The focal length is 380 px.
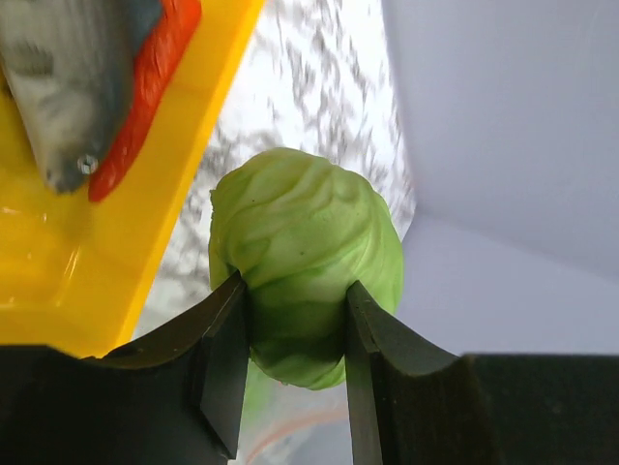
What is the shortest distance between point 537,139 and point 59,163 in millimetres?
609

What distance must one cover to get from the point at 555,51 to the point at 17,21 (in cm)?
49.8

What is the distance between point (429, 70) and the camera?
55.4 cm

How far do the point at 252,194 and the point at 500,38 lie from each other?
0.458 metres

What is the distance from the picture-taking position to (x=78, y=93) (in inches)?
7.35

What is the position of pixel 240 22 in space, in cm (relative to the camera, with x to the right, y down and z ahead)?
(-4.4, -13.1, 23.0)

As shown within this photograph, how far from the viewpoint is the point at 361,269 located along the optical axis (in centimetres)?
13.0

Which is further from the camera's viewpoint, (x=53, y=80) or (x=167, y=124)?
(x=167, y=124)

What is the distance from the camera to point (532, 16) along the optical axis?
1.332 ft

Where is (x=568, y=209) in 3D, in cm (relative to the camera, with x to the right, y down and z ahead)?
(46.5, -5.0, 68.1)

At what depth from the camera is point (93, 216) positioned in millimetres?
248

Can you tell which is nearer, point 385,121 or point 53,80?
point 53,80

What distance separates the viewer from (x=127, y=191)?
0.244m

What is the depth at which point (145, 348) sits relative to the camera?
7.5cm

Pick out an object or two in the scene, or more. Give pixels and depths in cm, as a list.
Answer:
- green round food (305, 262): 12.0 cm

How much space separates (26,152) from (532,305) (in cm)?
96.0

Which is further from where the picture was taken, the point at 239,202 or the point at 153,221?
the point at 153,221

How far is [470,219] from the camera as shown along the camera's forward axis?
91.9 centimetres
